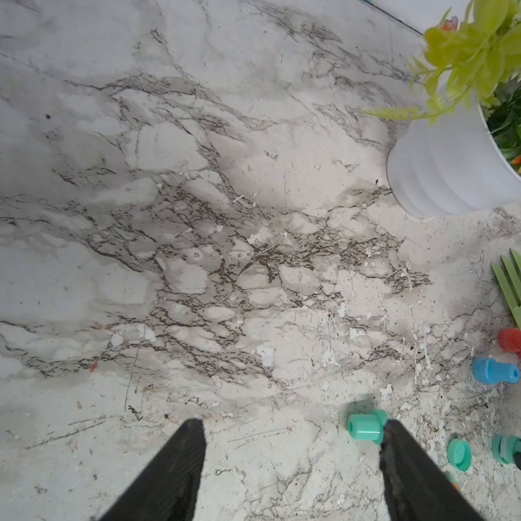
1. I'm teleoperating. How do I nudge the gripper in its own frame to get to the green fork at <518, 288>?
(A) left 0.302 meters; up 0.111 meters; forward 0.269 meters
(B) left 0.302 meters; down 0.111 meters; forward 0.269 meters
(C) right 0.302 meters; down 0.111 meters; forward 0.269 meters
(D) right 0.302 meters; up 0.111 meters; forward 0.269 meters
(C) right 0.302 meters; down 0.111 meters; forward 0.269 meters
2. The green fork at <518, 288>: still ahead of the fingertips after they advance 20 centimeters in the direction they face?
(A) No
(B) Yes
(B) Yes
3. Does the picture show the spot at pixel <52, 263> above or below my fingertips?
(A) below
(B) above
(B) above
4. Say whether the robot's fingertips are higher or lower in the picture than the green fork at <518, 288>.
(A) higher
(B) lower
(B) lower
